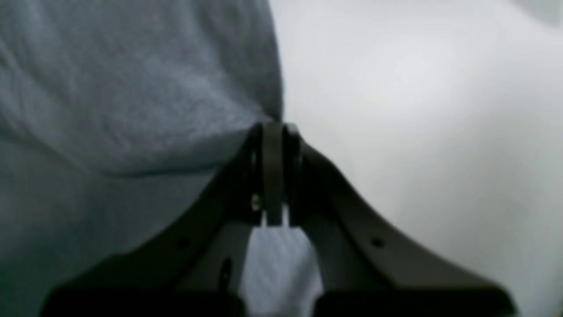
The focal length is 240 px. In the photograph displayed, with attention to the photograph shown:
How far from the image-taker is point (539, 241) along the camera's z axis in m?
0.255

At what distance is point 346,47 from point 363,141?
0.072 m

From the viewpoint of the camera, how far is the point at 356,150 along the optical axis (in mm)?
192

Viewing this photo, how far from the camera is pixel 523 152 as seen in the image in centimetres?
23.2

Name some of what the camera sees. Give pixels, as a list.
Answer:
- T-shirt (133, 88)

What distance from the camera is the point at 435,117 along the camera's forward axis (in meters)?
0.206

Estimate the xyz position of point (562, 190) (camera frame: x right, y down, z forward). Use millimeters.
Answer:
(301, 34, 253)

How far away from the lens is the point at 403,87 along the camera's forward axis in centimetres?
19.6

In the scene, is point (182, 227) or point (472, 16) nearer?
point (182, 227)

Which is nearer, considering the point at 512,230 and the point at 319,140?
the point at 319,140

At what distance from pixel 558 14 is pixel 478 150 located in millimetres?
151

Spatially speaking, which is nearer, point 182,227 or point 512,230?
point 182,227

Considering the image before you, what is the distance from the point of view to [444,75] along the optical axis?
20.2 cm

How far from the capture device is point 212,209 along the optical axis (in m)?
0.068

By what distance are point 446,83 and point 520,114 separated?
0.303ft

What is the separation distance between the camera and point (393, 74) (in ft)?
0.629

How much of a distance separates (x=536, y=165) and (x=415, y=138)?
0.491 feet

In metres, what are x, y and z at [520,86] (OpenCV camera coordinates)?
(0.222, -0.067, 0.221)
